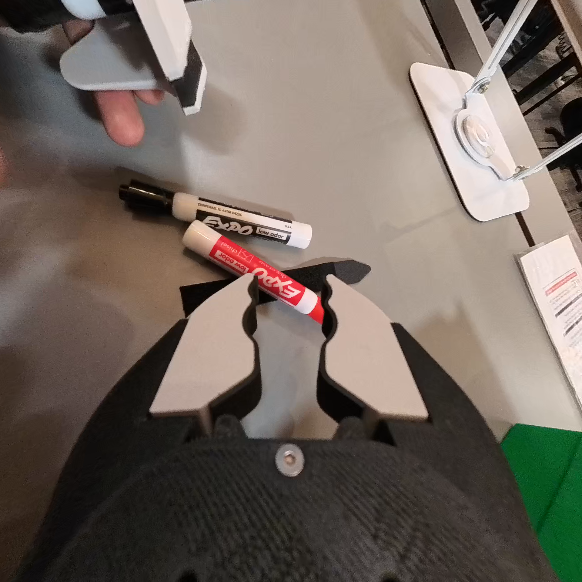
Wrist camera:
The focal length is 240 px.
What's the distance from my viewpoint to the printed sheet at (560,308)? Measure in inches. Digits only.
13.2
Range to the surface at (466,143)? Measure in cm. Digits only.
31.6
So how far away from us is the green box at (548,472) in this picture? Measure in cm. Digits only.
18.8
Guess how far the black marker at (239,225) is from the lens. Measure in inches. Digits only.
6.4
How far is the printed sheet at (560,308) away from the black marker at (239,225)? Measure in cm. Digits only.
44.7
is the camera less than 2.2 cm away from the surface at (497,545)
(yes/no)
no
